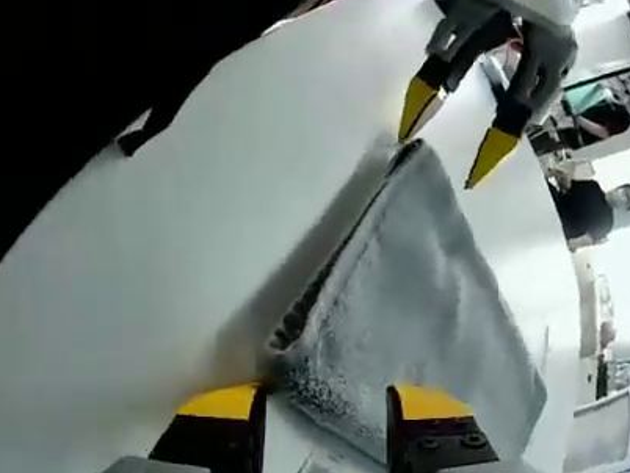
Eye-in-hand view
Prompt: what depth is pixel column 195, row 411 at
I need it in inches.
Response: ~3.3 inches

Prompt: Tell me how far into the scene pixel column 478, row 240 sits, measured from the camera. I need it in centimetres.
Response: ~27.4 centimetres

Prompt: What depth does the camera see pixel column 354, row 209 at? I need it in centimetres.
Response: ~17.3 centimetres

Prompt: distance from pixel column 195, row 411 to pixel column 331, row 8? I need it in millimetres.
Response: ~264 millimetres

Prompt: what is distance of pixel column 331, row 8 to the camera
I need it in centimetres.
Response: ~21.1 centimetres

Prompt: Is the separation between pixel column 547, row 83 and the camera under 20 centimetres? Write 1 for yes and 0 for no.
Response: 1

